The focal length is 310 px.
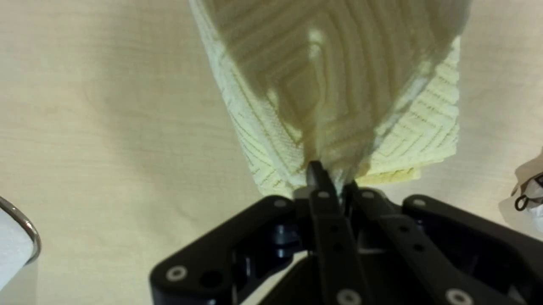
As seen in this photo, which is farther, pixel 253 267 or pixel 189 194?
pixel 189 194

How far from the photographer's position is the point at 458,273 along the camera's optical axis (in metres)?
0.075

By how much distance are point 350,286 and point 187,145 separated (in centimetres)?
24.6

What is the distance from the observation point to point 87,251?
1.298 ft

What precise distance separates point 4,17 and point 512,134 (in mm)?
417

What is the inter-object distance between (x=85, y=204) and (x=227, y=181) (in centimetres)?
17.1

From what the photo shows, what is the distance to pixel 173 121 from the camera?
11.07 inches

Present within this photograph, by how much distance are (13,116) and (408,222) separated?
13.76 inches

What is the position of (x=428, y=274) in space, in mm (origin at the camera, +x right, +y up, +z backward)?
(38, -29, -75)

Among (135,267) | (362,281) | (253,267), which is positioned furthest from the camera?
(135,267)

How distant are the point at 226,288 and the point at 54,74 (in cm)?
27.0

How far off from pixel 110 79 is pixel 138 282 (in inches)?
11.51

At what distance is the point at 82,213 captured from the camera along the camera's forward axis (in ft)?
1.173

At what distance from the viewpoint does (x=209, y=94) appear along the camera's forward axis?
0.263 m

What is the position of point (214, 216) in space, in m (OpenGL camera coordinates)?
(-0.065, -0.069, -0.342)

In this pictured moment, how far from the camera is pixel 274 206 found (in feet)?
0.391

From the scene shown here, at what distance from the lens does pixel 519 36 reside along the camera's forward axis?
0.710 ft

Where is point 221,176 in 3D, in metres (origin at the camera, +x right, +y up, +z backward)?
(-0.051, -0.023, -0.310)

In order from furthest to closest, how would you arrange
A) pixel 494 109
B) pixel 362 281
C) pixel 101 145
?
1. pixel 101 145
2. pixel 494 109
3. pixel 362 281

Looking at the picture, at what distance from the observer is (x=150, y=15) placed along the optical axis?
23.3cm

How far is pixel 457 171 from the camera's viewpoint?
281mm

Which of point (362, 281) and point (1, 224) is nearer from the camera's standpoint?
point (362, 281)

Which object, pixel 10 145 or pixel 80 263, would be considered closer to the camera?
pixel 10 145
